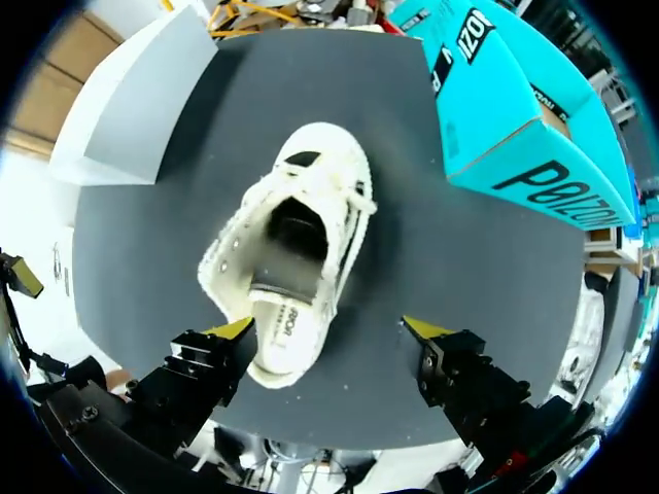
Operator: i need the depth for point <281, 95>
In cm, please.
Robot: 23.7 centimeters.
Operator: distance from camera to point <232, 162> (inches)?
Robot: 9.3 inches.
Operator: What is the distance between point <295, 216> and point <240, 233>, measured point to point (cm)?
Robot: 4.5 centimeters.
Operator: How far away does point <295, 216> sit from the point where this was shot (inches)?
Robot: 6.6 inches.
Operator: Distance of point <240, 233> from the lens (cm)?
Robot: 14.4 centimeters.
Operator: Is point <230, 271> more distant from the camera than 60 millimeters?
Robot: Yes.
